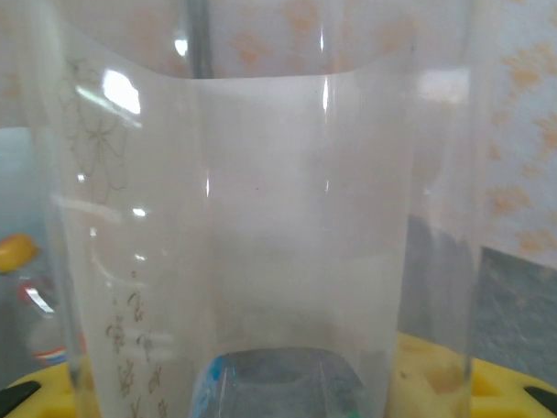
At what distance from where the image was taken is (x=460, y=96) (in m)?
0.47

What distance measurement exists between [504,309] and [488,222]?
0.14 meters

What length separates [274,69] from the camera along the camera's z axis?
1.785 ft

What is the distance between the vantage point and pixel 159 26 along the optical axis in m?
0.48

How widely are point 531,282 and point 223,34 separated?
23.77 inches

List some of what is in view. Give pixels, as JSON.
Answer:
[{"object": "clear plastic bottle", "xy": [280, 221]}]

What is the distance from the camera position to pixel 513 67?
419 mm

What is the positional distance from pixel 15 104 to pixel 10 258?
161mm

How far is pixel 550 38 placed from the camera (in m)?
0.39

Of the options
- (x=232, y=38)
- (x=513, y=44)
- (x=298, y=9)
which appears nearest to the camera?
(x=513, y=44)

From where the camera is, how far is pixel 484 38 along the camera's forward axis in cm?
41.5

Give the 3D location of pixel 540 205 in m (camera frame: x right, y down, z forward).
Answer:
(0.378, -0.005, 0.519)

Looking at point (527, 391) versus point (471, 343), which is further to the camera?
point (471, 343)

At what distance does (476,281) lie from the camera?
21.90 inches

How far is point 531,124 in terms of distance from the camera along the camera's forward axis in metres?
0.45

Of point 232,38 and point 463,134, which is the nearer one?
point 463,134

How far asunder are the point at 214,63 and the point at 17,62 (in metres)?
0.30

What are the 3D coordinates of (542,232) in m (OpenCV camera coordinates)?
(0.401, 0.035, 0.544)
